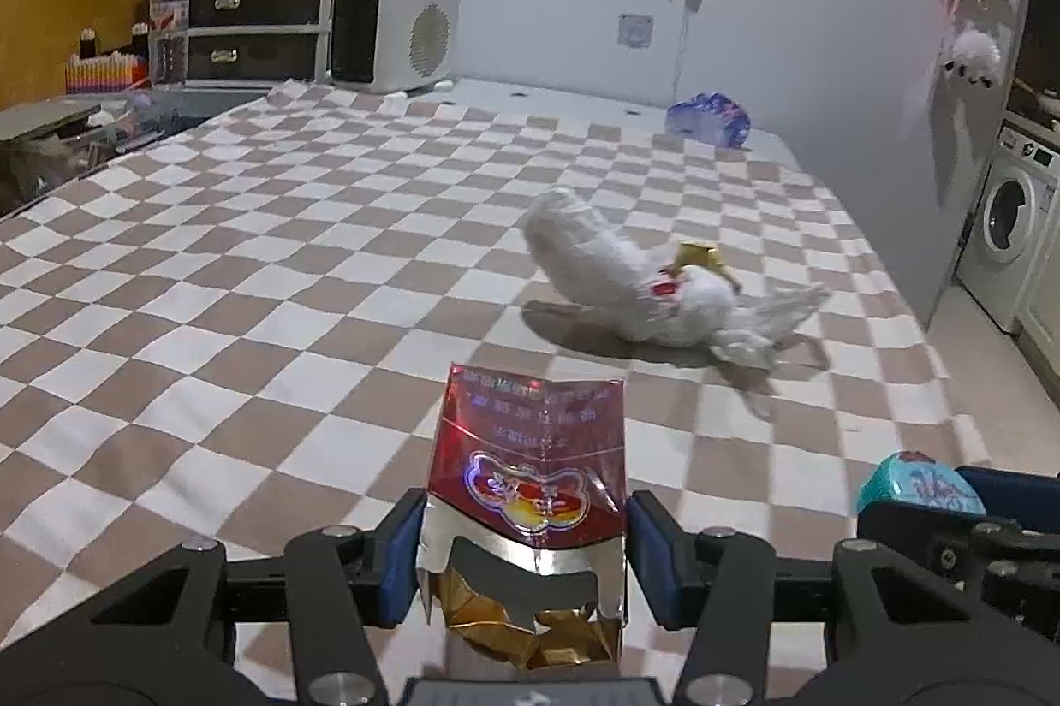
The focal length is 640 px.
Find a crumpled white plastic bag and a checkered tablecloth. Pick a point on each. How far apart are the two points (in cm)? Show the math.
Crumpled white plastic bag: at (635, 288), depth ≈ 32.5 cm
Checkered tablecloth: at (190, 288), depth ≈ 34.4 cm
Difference in the image plane ≈ 25.9 cm
Depth difference = 34.4 − 32.5 = 1.9 cm
Distance = √(difference in the image plane² + depth difference²) = √(25.9² + 1.9²) = 26.0 cm
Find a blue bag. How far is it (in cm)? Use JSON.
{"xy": [708, 121], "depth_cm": 75.1}
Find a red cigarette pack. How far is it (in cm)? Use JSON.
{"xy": [530, 485], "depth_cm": 14.2}
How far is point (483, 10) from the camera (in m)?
0.988
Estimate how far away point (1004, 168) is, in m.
2.253
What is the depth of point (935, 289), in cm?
104.6
